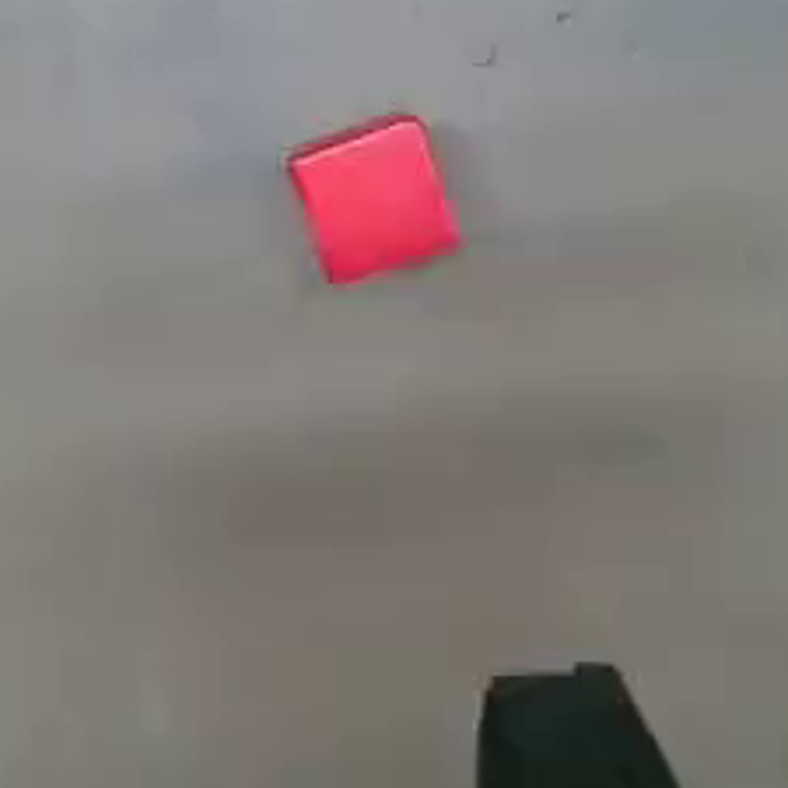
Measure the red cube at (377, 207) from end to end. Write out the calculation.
Real span ≈ 5.4 cm
Edge pixels: (352, 130), (398, 269)
Apparent span = √((398 − 352)² + (269 − 130)²) = 146 px
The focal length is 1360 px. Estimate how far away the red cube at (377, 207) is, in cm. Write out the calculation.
Distance = focal length × real span ÷ apparent span = 1360 × 5.4 ÷ 146 = 50.3 cm
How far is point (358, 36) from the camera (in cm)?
57.6
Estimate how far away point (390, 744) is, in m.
0.63
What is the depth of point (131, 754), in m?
0.63
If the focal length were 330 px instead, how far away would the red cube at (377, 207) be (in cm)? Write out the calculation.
Distance = focal length × real span ÷ apparent span = 330 × 5.4 ÷ 146 = 12.2 cm
